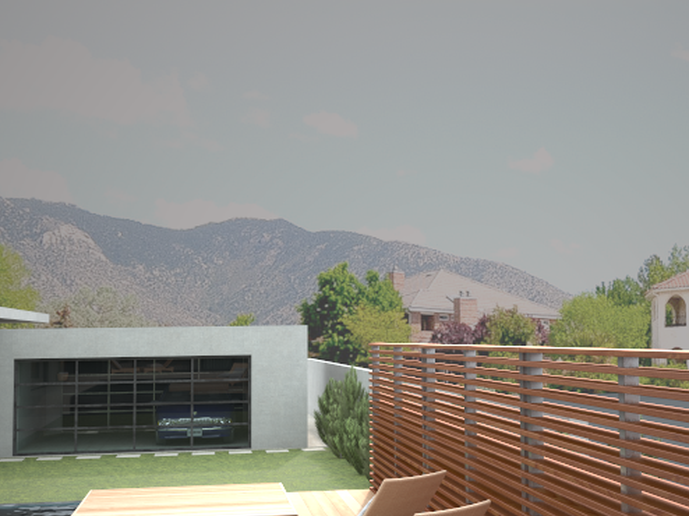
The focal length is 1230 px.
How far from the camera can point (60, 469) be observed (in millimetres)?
24822

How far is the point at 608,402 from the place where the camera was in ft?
19.6

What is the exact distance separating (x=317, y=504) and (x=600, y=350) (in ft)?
26.4

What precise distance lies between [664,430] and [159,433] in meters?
23.9

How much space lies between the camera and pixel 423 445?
1137 cm

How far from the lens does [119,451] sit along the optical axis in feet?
92.3

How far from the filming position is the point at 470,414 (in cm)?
921

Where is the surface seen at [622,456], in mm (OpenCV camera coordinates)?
(1338, 957, 5859)

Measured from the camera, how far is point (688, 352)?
495 centimetres

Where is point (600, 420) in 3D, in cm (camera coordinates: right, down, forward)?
(128, 81, 609)

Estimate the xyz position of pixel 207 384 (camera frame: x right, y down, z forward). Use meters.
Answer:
(-3.07, 2.85, 28.46)

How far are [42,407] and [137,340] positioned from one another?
8.12 feet

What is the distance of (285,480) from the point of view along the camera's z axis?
71.1 ft

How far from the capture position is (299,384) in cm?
2854

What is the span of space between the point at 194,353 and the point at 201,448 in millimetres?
2137

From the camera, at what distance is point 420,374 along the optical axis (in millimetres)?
11311

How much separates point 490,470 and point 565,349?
209 centimetres
